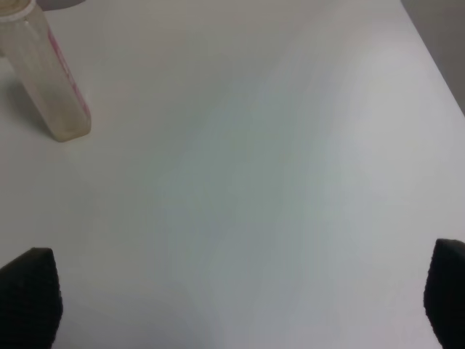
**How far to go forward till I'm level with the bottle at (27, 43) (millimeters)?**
263 mm

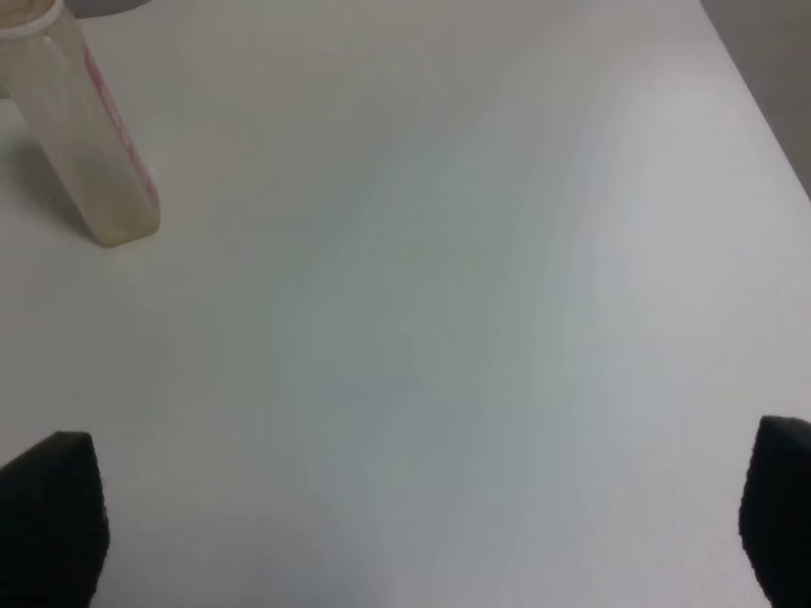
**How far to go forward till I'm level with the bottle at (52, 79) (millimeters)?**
265 mm

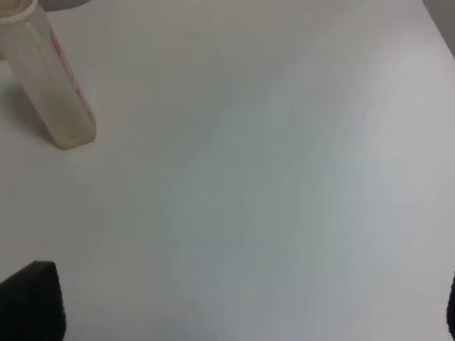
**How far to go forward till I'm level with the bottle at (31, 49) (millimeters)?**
265 mm

